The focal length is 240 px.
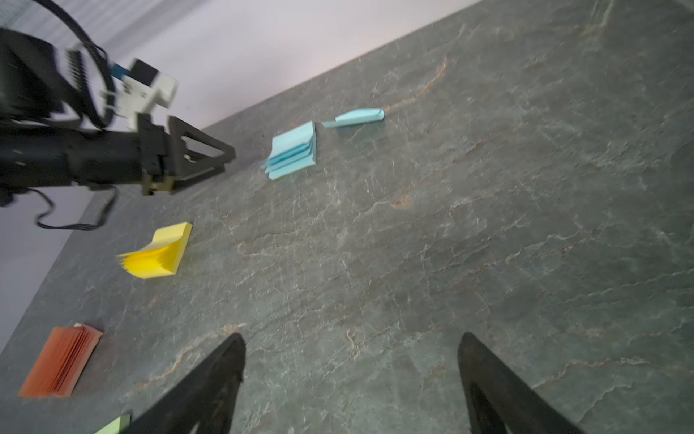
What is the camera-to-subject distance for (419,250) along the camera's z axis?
9.32 inches

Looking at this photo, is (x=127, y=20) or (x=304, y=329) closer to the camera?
(x=304, y=329)

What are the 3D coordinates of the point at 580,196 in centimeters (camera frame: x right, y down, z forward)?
(19.5, -1.1, 20.5)

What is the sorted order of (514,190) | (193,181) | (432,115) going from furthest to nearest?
(432,115), (193,181), (514,190)

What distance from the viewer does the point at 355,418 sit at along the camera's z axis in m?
0.197

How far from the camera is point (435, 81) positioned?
12.98 inches

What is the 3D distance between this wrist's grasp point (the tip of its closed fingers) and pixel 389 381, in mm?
135

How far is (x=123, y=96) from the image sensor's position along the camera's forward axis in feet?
0.909

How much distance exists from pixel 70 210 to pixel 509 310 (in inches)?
37.31

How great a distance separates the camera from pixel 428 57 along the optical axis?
14.08 inches

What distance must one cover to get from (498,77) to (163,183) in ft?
1.311

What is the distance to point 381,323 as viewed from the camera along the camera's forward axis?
0.724 feet

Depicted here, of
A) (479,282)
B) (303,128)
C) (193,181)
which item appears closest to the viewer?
(479,282)

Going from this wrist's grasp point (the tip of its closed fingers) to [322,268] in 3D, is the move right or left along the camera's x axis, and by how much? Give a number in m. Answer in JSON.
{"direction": "left", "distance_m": 0.030}

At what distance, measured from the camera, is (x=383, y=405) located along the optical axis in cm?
19.3

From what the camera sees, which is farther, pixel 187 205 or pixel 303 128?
pixel 187 205

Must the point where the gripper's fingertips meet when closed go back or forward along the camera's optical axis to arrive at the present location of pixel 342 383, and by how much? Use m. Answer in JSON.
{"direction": "forward", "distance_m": 0.116}

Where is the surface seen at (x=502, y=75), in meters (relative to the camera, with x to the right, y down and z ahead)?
(0.184, -0.150, 0.290)

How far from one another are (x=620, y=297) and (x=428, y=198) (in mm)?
154

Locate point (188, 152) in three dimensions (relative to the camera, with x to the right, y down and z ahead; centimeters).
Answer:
(-18.6, -6.3, 28.1)

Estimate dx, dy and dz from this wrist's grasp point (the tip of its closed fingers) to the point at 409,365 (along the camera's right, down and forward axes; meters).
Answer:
(0.049, 0.067, 0.103)

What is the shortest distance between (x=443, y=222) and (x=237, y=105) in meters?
0.482

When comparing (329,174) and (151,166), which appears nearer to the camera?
(151,166)

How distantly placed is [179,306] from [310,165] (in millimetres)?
255

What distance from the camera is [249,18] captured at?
401 mm

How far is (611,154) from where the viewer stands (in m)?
0.209

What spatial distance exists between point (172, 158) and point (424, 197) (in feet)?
0.893
